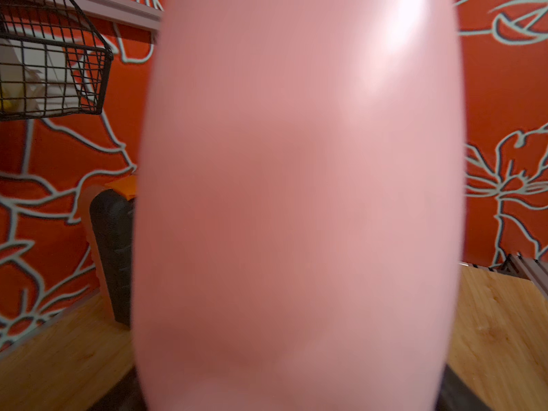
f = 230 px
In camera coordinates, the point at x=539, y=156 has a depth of 15.0 inches.
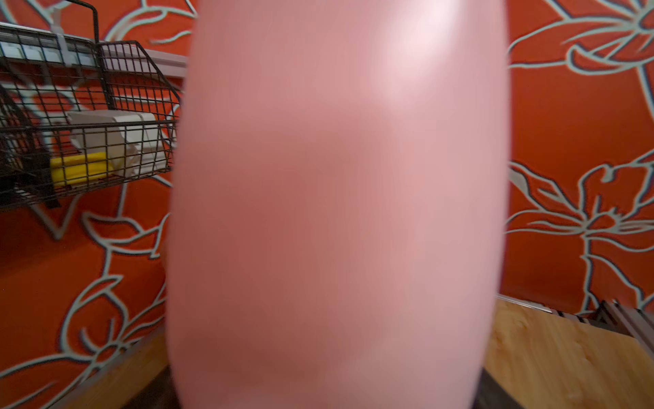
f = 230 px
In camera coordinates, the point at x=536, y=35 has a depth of 15.0 inches.
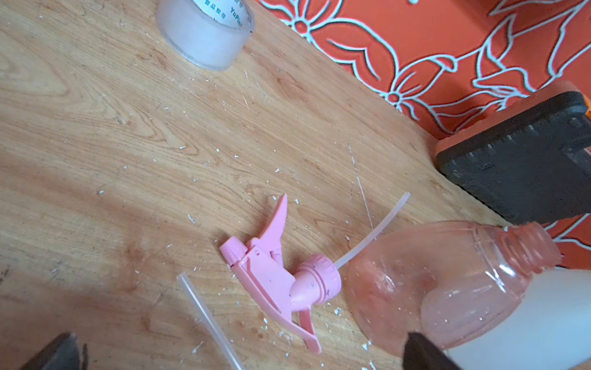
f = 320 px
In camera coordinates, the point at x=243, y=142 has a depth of 11.3 inches.
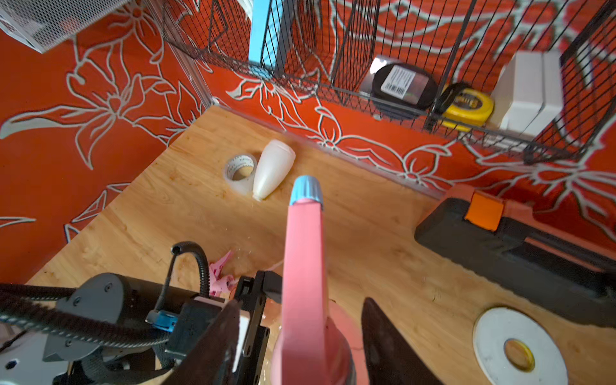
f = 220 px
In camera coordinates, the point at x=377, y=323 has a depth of 3.1 inches.
